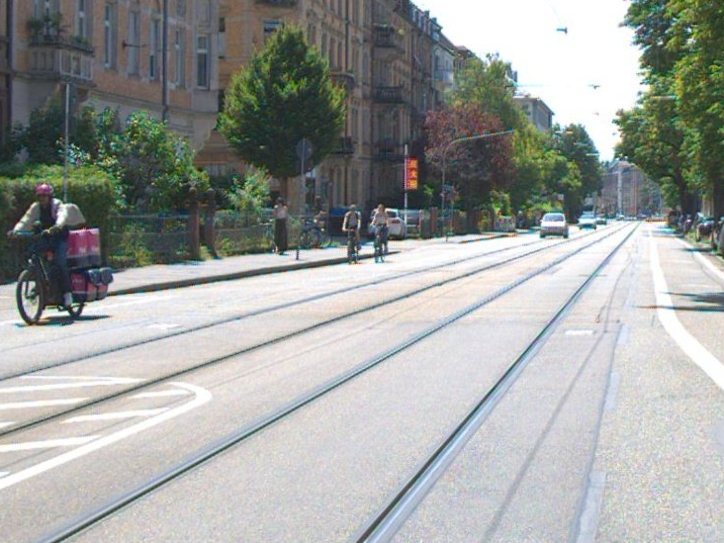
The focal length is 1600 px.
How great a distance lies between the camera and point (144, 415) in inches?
466

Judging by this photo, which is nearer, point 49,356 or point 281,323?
point 49,356

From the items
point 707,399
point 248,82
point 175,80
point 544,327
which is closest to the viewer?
point 707,399

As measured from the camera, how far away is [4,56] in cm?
4660

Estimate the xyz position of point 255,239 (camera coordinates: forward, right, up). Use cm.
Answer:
(5152, -336, 98)

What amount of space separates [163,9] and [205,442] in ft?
171

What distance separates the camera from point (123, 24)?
5672 centimetres

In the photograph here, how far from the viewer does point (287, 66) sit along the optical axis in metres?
69.9

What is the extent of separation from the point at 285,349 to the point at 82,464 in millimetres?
7677

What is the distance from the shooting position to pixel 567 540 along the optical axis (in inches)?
284

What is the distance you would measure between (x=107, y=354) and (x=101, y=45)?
3898 cm

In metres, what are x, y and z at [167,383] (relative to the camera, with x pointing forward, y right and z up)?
(14.07, -1.67, -0.91)

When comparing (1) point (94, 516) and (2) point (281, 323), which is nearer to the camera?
(1) point (94, 516)

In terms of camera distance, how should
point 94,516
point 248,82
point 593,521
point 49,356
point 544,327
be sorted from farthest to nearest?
1. point 248,82
2. point 544,327
3. point 49,356
4. point 94,516
5. point 593,521

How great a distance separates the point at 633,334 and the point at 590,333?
1.67 ft

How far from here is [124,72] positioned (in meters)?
57.0

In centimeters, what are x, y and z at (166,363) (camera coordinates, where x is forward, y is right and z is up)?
(1579, -189, -85)

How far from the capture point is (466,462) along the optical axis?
379 inches

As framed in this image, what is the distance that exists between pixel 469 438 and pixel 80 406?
346 centimetres

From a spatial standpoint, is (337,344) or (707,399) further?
(337,344)

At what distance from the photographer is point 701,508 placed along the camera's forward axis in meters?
8.08

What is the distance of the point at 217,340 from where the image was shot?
725 inches

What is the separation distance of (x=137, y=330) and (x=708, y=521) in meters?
12.7
